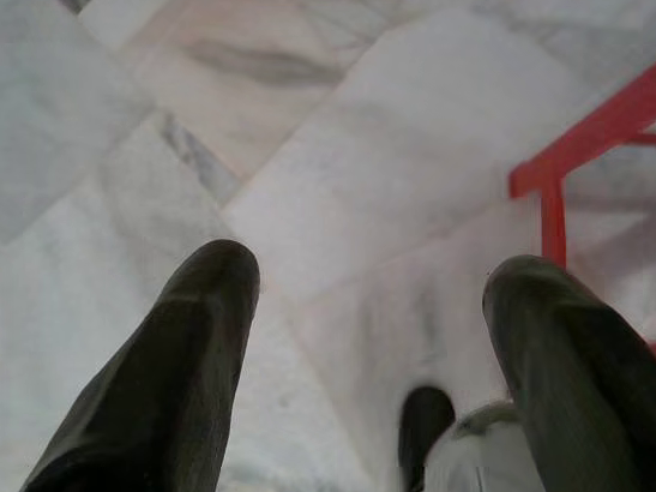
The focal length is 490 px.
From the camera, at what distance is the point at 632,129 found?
16.16 inches

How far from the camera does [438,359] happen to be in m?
0.639

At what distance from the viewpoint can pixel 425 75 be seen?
2.410 ft

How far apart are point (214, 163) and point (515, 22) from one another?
50.6 centimetres

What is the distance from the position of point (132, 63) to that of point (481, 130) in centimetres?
56.4

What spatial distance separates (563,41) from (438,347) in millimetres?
500

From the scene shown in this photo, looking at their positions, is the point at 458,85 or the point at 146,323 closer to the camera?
the point at 146,323

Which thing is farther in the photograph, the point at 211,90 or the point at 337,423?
the point at 211,90

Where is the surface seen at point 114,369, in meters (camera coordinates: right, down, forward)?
(-0.028, 0.016, 0.064)

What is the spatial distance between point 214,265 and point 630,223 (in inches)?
28.05

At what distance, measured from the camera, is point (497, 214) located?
2.218ft

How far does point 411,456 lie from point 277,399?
18.7 cm

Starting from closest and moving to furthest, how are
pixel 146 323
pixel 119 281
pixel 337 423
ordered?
1. pixel 146 323
2. pixel 337 423
3. pixel 119 281

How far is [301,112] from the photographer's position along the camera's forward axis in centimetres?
74.1

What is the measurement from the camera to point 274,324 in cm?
67.1

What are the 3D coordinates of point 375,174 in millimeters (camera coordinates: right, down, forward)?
(69, -103, 707)

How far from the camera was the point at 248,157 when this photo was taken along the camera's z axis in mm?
734

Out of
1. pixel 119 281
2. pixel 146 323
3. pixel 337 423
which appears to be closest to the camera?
pixel 146 323

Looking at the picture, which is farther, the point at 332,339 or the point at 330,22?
the point at 330,22

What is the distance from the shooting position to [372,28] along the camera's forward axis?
760 millimetres

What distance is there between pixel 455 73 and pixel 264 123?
0.295 m

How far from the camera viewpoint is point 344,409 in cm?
63.6

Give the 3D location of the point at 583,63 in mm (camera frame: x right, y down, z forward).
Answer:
(383, -274, 725)
